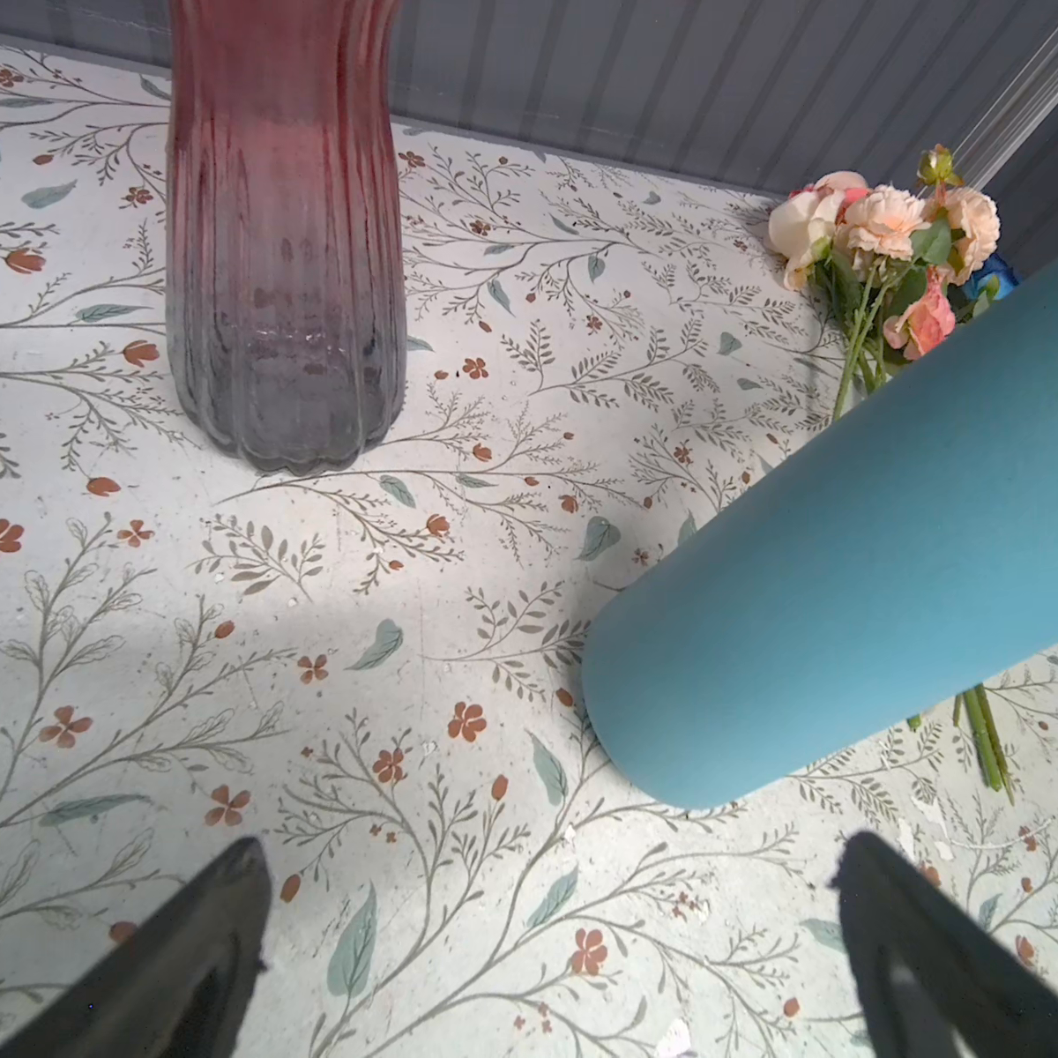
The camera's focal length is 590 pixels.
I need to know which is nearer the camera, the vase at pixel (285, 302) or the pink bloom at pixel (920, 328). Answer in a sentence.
From the camera's viewpoint, the closer of the vase at pixel (285, 302) and the pink bloom at pixel (920, 328) is the vase.
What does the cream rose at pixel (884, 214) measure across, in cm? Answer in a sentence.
To fit around the cream rose at pixel (884, 214), the fingers should spread 6.5 cm.
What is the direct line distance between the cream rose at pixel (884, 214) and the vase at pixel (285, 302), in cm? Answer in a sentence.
As the crow flies, the cream rose at pixel (884, 214) to the vase at pixel (285, 302) is 48.7 cm.
